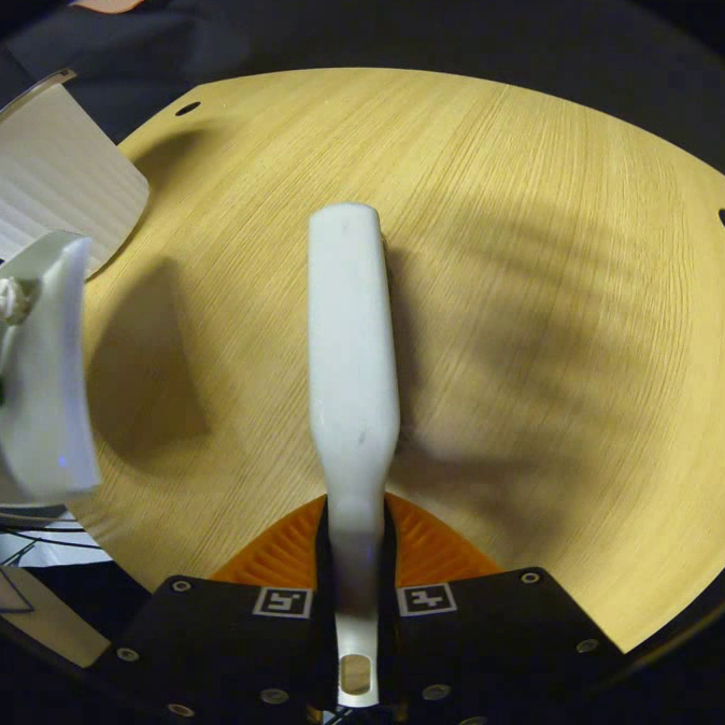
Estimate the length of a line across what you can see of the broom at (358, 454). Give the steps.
Real size ≈ 2.5 cm
Endpoints: (317, 456), (394, 453)
Apparent size = √((394 - 317)² + (456 - 453)²) = 77 px
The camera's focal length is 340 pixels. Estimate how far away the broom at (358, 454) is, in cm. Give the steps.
Distance from the camera = focal length · real size / apparent size = 340 · 2.5 / 77 = 11.0 cm
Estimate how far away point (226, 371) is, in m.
0.206
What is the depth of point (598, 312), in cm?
16.3
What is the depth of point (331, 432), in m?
0.108
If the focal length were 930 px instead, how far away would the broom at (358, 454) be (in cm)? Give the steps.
Distance from the camera = focal length · real size / apparent size = 930 · 2.5 / 77 = 30.2 cm
